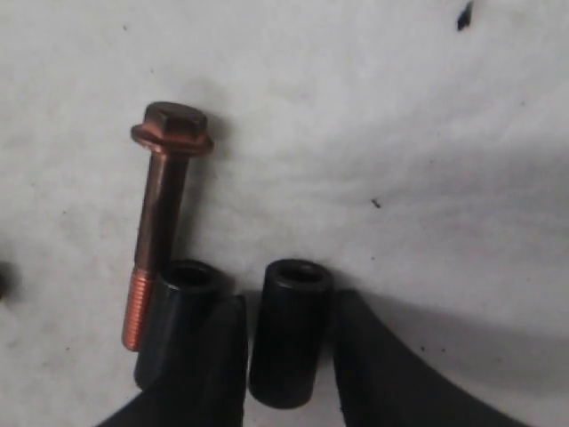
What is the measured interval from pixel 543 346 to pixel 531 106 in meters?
0.057

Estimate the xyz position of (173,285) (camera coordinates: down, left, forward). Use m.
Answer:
(0.023, 0.029, 0.110)

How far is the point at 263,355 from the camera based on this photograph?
0.111 meters

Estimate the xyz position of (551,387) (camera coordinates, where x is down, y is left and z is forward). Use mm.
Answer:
(47, -64, 107)

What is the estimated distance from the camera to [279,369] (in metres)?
0.109

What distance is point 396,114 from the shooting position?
102 millimetres

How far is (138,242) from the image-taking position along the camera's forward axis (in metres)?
0.116

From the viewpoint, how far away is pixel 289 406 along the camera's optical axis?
0.111m

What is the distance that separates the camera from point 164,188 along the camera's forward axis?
0.110 meters

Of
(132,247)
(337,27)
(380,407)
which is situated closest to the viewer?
(380,407)

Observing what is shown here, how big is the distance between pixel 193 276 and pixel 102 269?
0.031 meters

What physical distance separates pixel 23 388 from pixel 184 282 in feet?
0.253

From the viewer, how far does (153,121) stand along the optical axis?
104mm

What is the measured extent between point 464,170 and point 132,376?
0.113 metres

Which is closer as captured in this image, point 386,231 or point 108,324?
point 386,231

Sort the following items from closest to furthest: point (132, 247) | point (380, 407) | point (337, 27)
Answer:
point (380, 407) < point (337, 27) < point (132, 247)

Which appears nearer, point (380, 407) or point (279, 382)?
point (380, 407)

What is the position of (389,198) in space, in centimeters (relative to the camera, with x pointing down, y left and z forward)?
(0.1, -2.5, 10.6)

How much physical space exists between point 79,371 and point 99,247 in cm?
4.3

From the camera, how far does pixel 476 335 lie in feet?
0.355

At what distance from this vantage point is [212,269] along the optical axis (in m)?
0.120

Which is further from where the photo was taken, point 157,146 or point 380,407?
point 157,146

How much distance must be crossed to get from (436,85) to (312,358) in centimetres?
7.2
